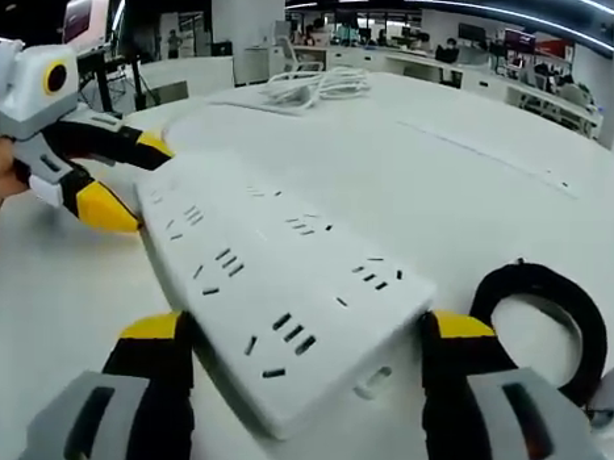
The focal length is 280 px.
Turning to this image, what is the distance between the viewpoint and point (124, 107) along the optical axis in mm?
1381

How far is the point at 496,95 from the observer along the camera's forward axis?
5.406 feet

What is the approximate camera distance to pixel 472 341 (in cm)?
8.0

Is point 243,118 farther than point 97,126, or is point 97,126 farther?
point 243,118

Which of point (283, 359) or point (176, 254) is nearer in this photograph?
point (283, 359)

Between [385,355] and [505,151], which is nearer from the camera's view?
[385,355]

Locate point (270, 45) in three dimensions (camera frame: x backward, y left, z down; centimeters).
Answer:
(-316.3, 51.6, -251.1)

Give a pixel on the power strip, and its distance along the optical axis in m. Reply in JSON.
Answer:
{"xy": [276, 284], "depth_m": 0.122}

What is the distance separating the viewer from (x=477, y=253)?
0.161 meters

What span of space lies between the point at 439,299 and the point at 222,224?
0.127m

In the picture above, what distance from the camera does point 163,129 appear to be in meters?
0.381

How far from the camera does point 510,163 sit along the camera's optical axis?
0.276 metres

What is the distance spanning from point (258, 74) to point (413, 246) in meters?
4.139

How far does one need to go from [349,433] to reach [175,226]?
14.2cm

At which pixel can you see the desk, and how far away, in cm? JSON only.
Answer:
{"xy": [467, 193], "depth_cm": 22.0}

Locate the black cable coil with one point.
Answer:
(542,323)

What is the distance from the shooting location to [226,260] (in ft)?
0.443

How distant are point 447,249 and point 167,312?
0.172 m

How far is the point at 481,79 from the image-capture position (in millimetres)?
1689

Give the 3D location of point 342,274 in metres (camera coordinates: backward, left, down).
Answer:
(-0.124, -0.016, 0.020)
